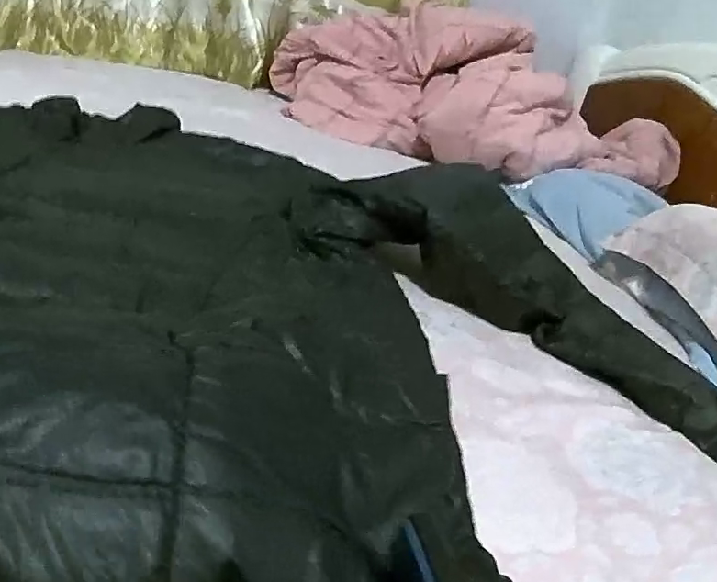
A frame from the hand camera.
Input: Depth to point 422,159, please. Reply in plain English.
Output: Roughly 108.8 centimetres.
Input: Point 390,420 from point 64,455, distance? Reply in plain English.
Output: That's roughly 11.6 centimetres.
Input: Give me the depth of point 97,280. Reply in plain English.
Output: I'd say 22.5 centimetres.
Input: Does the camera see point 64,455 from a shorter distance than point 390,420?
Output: Yes
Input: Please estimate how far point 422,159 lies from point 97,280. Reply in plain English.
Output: About 93.1 centimetres, straight-line.
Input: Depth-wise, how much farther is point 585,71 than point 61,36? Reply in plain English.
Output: Roughly 22.6 centimetres.
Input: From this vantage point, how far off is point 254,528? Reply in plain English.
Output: It's about 8.9 centimetres away.
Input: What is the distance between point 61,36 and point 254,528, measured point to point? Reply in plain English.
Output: About 152.7 centimetres apart.
